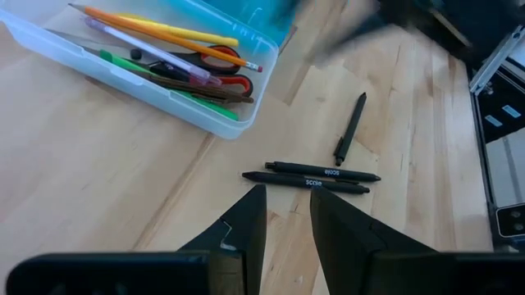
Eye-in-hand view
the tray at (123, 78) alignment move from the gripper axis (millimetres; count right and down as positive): -125, -37
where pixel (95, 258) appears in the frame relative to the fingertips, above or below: below
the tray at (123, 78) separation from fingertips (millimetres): 179
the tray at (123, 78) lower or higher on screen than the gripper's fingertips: higher
